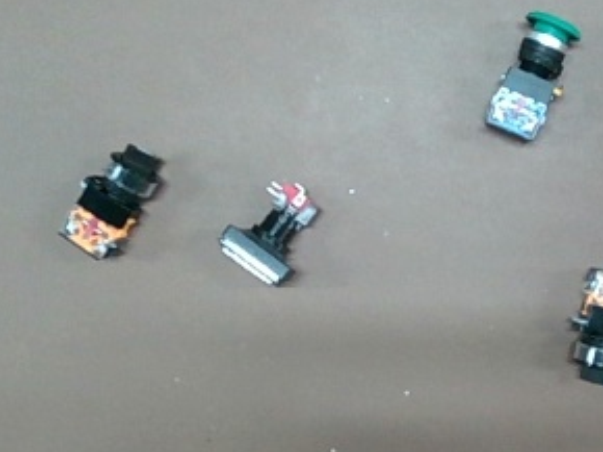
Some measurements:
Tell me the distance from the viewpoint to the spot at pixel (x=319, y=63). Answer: 56.0 cm
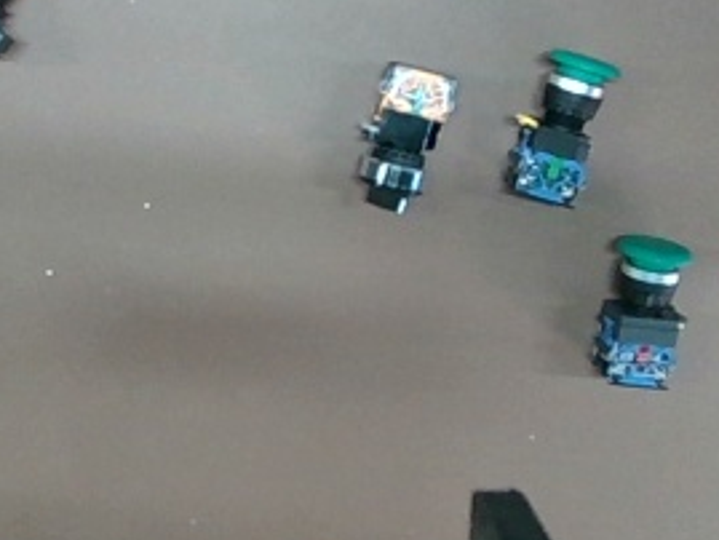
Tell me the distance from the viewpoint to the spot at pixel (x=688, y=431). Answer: 63.3 cm
